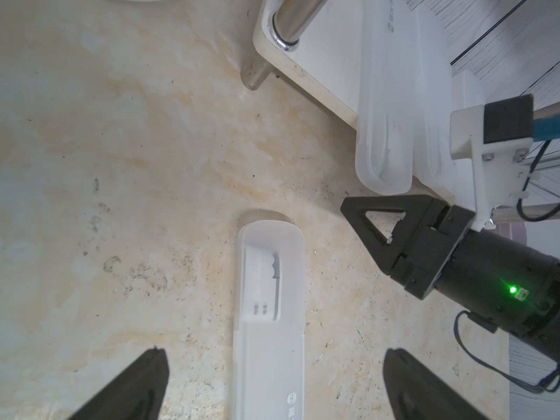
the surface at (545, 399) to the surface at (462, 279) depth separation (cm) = 39.3
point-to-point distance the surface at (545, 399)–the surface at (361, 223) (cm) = 76.4
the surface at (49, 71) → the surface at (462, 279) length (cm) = 31.6
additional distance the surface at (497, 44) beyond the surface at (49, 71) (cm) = 30.7
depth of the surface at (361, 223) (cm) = 21.4
